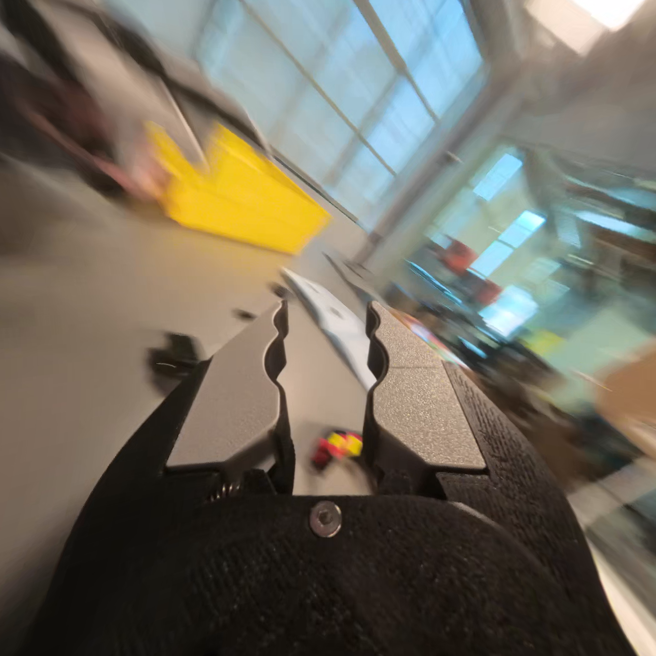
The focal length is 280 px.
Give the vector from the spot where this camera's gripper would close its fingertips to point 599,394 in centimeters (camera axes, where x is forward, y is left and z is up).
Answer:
(17.5, -32.4, -9.3)

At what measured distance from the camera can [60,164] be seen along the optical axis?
256mm

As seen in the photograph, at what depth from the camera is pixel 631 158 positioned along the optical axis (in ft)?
7.044

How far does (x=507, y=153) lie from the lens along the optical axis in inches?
150.42

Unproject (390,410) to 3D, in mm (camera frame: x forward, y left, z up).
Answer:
(76, -17, -23)

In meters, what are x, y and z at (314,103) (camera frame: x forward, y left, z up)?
(2.553, 0.125, 2.087)

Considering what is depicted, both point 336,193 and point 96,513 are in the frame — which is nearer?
point 96,513

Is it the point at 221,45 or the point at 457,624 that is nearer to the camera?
the point at 457,624

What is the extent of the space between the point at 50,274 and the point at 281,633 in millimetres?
223

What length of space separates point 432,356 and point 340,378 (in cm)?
21.2

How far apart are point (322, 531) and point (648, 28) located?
3.779 m

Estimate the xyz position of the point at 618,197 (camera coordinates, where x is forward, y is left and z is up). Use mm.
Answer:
(2860, -3016, 1354)

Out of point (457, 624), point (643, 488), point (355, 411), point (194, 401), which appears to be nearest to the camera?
point (457, 624)

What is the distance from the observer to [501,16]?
2.548 meters

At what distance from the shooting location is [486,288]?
4.885 m

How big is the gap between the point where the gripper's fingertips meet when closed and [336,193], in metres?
3.450

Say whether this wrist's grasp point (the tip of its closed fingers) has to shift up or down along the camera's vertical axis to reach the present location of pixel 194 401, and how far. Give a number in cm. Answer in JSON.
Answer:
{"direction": "down", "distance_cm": 3.5}

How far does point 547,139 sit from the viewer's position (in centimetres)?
260.0

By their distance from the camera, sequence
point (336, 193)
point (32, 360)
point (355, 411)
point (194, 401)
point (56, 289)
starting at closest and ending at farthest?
point (194, 401) → point (32, 360) → point (56, 289) → point (355, 411) → point (336, 193)

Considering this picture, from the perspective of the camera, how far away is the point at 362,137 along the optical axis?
2.943 meters

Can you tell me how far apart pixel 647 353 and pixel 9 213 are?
2.022 feet

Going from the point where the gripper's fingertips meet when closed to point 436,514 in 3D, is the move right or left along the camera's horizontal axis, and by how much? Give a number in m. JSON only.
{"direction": "right", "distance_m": 0.020}

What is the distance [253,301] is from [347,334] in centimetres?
13.7

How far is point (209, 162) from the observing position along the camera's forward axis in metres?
0.294

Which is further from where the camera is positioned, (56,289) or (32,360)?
(56,289)

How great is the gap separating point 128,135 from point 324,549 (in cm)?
23.8

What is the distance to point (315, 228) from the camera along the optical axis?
538mm
